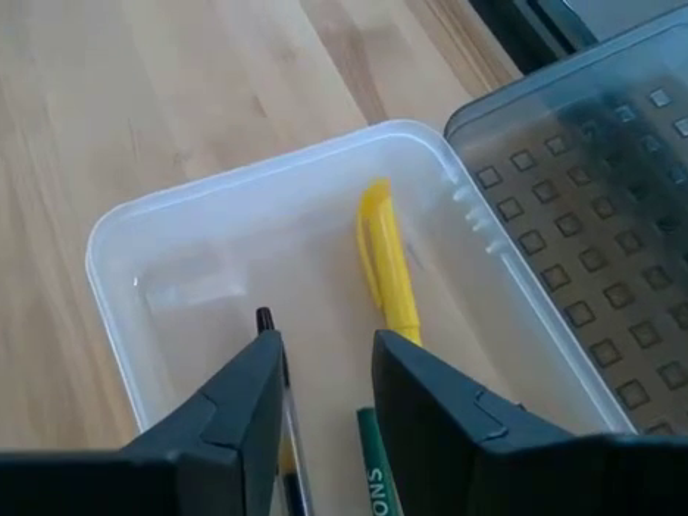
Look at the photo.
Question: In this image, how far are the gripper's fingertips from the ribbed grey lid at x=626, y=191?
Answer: Right now, the ribbed grey lid at x=626, y=191 is 171 mm from the gripper tips.

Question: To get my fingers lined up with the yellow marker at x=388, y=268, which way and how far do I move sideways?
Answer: Seen from the wrist camera, the yellow marker at x=388, y=268 is offset from the fingertips by 30 mm right.

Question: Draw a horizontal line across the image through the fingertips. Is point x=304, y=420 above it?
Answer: No.

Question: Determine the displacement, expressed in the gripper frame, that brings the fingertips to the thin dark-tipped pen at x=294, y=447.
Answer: Expressed in the hand's own frame, the displacement to the thin dark-tipped pen at x=294, y=447 is 6 mm left, 56 mm down and 30 mm forward.

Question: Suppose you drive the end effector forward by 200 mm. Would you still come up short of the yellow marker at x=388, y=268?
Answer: No.

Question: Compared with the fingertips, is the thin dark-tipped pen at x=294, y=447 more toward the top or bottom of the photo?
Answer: The thin dark-tipped pen at x=294, y=447 is closer to the bottom edge than the fingertips.

